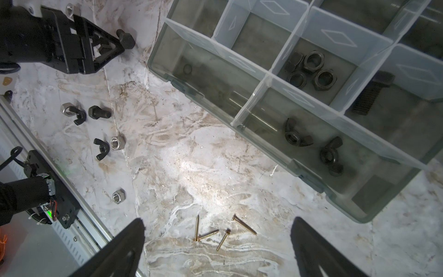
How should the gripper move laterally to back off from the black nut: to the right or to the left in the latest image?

Left.

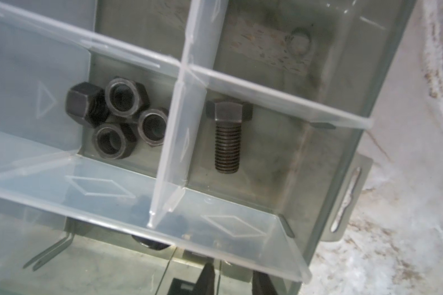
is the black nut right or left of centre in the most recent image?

Left.

